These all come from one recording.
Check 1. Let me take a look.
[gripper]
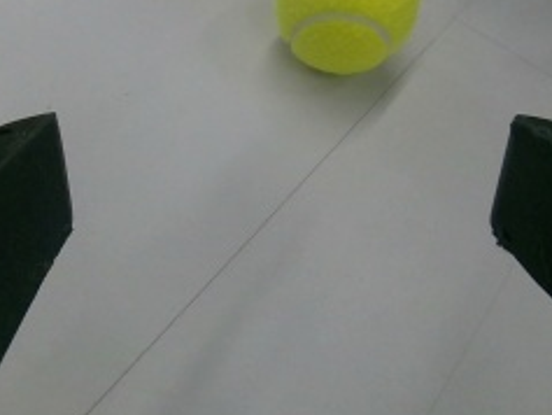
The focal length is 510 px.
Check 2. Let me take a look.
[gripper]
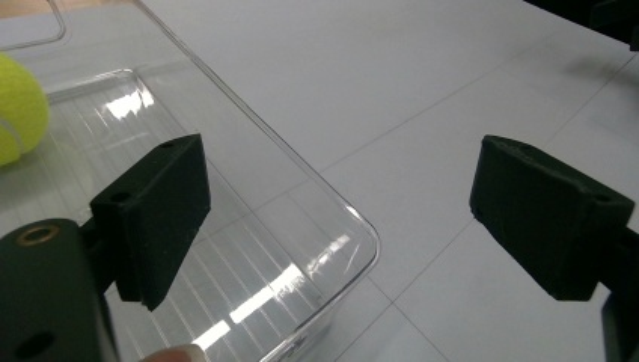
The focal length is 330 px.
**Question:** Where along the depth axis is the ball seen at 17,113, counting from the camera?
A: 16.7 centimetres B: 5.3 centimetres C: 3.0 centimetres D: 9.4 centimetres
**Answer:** A

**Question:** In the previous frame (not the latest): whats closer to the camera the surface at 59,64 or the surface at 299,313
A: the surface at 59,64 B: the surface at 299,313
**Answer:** B

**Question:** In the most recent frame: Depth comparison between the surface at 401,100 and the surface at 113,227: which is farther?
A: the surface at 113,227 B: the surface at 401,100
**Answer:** B

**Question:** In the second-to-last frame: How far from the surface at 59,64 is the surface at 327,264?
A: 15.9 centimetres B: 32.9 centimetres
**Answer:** A

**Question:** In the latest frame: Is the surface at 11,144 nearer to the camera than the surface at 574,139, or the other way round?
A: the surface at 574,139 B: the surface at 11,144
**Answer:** B

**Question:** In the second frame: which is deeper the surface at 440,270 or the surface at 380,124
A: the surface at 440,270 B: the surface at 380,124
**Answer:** B

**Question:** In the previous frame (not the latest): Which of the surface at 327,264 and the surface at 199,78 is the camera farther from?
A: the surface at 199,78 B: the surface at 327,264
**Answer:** A

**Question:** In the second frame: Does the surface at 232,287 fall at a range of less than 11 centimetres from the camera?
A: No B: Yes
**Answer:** A

